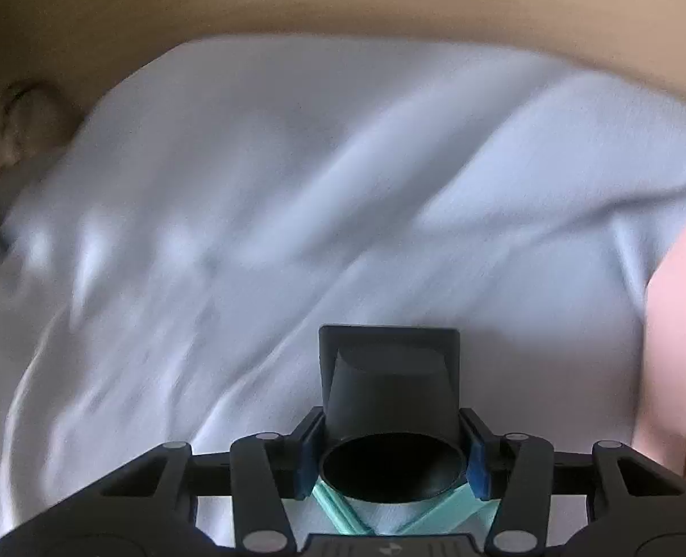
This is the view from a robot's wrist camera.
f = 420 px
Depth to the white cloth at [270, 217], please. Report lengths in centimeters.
Estimated at 19.0 cm.
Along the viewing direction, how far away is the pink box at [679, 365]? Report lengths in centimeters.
Close to 10.8 cm.
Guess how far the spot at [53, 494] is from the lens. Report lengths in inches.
It's roughly 6.3 in from the lens.
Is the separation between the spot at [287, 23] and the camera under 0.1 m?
No
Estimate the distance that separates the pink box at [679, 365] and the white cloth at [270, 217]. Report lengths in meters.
0.176 m or so.
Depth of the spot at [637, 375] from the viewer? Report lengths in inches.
About 5.6 in.
